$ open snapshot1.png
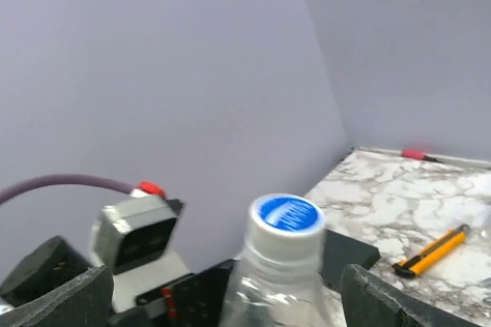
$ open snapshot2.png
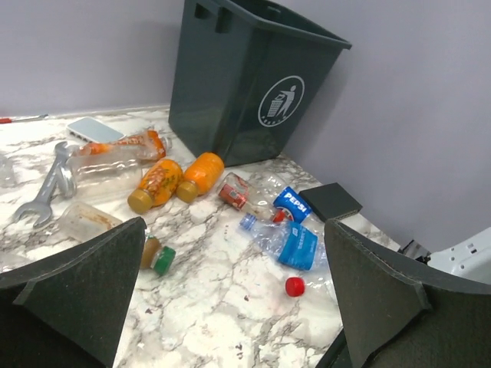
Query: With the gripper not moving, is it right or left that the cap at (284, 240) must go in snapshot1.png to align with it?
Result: left
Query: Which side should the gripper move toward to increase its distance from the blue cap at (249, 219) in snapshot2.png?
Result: left
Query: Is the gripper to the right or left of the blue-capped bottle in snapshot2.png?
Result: left
